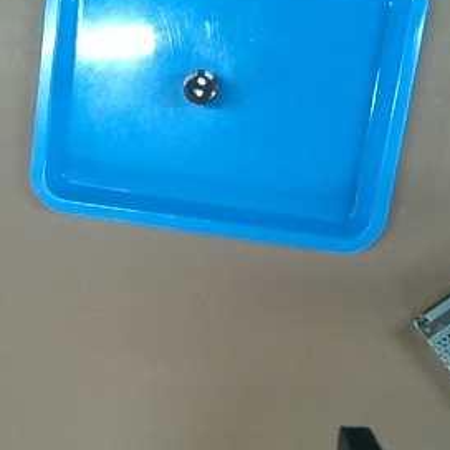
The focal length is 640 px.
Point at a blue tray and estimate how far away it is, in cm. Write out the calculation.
Location: (306, 32)
Edges: (42, 61), (406, 109)
Apparent span = sqrt((406 - 42)^2 + (109 - 61)^2) = 367 px
True span: about 33.0 cm
Depth = focal length * true span / apparent span = 640 * 33.0 / 367 = 57.5 cm
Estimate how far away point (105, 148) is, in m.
0.617
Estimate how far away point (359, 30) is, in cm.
58.6
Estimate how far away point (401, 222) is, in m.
0.617
